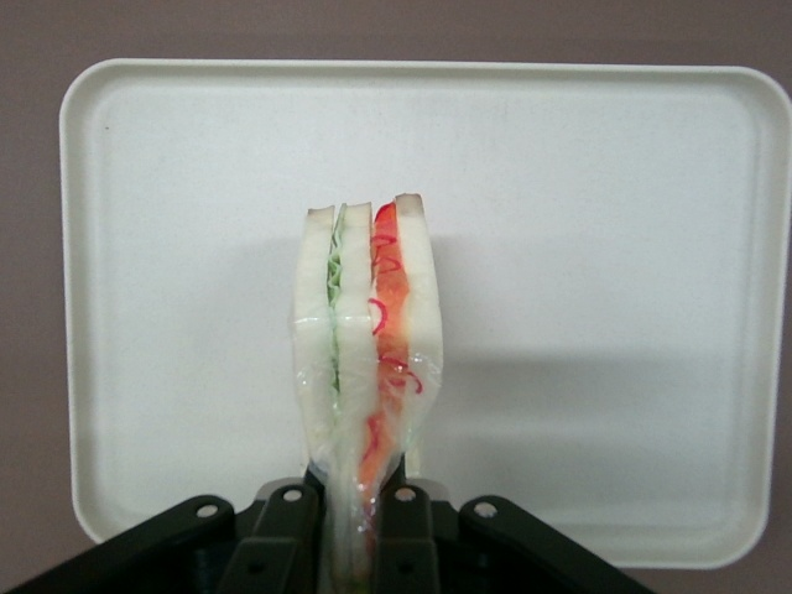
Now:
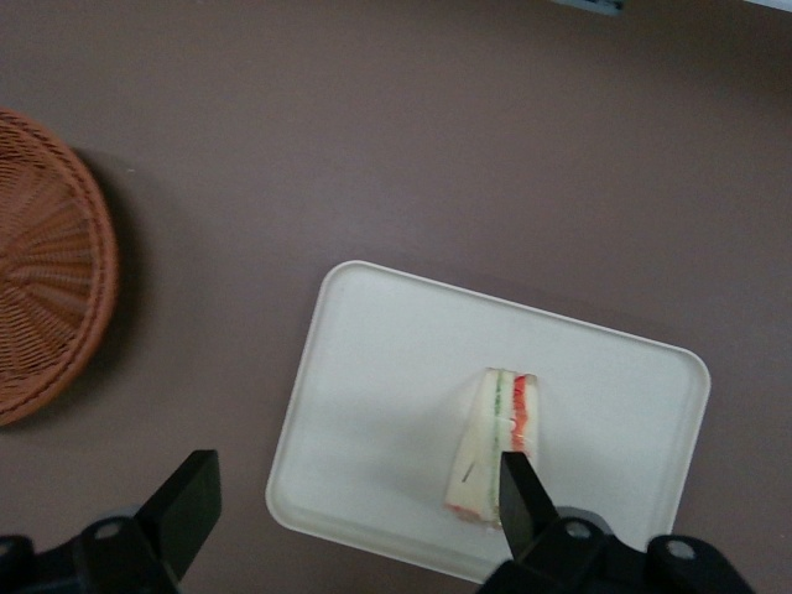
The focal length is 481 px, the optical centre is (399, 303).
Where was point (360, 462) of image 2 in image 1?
[221, 412]
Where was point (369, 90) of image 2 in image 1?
out of view
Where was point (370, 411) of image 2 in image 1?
[213, 324]
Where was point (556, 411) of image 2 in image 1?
[530, 242]
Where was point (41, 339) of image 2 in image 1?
out of view
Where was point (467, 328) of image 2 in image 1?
[339, 136]
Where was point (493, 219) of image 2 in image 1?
out of view
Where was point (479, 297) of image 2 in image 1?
[347, 75]
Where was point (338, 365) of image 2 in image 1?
[137, 260]
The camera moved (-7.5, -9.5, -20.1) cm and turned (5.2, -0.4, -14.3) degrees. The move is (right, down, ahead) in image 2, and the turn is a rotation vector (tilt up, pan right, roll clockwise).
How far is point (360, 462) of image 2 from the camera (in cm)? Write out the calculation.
Match in image 1: (221, 412)
Lens distortion: small
With the camera's turn undone = (221, 412) rotated by (-5.2, 0.4, 14.3) degrees = (194, 410)
Shift in x = 194 - 360 = -166 px
Pixels from centre = 194 - 399 = -205 px
Depth = (focal length * move right - pixels from centre * move ahead) / shift = (481 * (-7.5) - (-205) * (-20.1)) / (-166) = (-3607.5 - 4120.5) / (-166) = -7728 / (-166) = 46.6 cm
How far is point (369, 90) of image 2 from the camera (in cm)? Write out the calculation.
Match in image 1: out of view, so can't triangulate
Depth ≈ 47.3 cm
